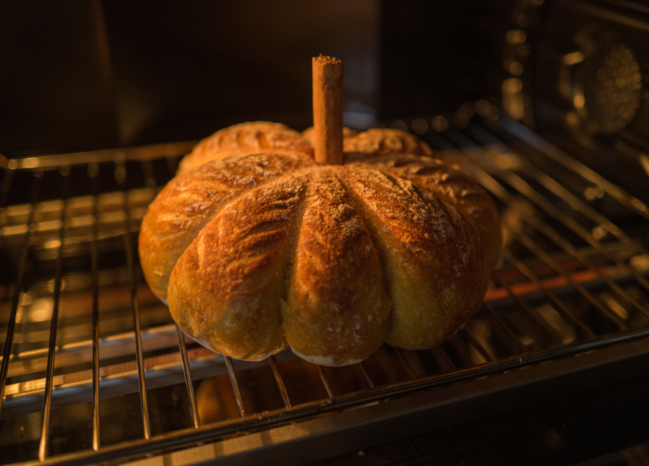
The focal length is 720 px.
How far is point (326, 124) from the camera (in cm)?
45.1
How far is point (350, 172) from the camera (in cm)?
44.8
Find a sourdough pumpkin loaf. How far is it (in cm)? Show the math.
Pixel: (321, 248)
Opposite edges: (139, 253), (498, 243)
Span in pixels = sqrt((498 - 139)**2 + (253 - 243)**2) = 359 px
Actual span ~ 20.6 cm
Depth = focal length * actual span / span in pixels = 720 * 20.6 / 359 = 41.3 cm
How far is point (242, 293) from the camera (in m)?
0.389
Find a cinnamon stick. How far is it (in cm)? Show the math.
Pixel: (327, 110)
Opposite edges: (327, 56), (328, 164)
Span in pixels = sqrt((328 - 327)**2 + (164 - 56)**2) = 108 px
Actual span ~ 6.8 cm
Depth = focal length * actual span / span in pixels = 720 * 6.8 / 108 = 45.3 cm
